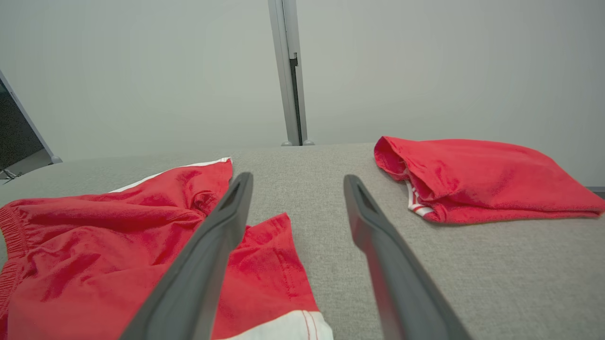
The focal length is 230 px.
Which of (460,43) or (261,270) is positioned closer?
(261,270)

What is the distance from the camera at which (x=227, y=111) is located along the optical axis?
2.409 ft

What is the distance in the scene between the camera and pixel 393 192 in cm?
28.6

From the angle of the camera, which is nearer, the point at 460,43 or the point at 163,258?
the point at 163,258

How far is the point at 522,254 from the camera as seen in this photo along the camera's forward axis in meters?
0.20

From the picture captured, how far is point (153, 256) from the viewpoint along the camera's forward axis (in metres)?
0.22

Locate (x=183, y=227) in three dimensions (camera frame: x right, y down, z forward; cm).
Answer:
(-12.1, 6.2, 23.8)

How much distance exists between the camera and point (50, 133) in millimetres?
874

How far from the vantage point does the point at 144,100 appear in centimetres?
75.2

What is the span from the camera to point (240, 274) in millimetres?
198

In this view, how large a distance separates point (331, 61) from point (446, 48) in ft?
0.95

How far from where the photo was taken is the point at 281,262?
7.68 inches

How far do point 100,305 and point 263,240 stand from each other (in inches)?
5.56

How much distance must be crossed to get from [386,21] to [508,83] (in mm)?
366

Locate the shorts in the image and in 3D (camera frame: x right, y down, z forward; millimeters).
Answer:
(118, 236), at (-191, 73, 239)

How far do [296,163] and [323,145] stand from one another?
0.299 ft

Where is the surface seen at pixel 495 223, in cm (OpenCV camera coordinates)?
(19.8, 5.7, 23.2)

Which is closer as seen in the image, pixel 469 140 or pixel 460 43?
pixel 469 140
